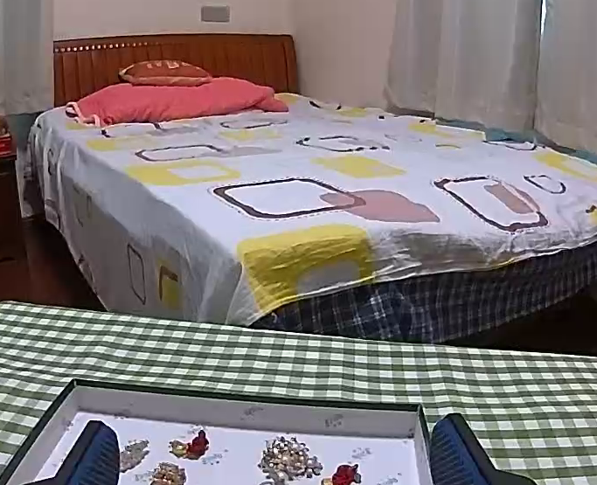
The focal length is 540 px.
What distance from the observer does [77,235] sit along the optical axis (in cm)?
158.8

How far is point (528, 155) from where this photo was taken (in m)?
1.636

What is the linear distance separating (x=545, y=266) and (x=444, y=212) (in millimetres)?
307

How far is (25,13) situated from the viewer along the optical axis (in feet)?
6.957

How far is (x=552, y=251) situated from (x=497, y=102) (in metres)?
0.962

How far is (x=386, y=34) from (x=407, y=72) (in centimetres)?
33.3

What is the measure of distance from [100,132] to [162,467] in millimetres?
1686

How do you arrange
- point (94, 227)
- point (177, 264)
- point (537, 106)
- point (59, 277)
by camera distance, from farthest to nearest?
point (59, 277) → point (537, 106) → point (94, 227) → point (177, 264)

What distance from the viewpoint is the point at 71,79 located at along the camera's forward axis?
2.381m

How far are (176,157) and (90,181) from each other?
0.876 feet

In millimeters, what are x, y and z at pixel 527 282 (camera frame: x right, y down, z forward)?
(499, 79, 1092)

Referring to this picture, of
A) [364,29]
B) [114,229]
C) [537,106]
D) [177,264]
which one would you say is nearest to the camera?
[177,264]

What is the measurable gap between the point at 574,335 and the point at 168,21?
96.23 inches

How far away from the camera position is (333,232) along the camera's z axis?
0.803 metres

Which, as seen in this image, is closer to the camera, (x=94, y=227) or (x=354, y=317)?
(x=354, y=317)

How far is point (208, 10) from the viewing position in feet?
9.117

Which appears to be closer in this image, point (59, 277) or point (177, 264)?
point (177, 264)

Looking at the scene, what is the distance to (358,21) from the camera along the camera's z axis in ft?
8.493

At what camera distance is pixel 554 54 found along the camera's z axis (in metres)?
1.671

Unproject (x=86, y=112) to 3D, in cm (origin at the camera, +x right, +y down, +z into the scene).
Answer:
(-92.1, -58.7, 218.3)

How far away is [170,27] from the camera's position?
2684mm

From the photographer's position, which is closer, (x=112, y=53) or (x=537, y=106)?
(x=537, y=106)

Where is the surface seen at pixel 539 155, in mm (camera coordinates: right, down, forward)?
(804, -304, 1653)
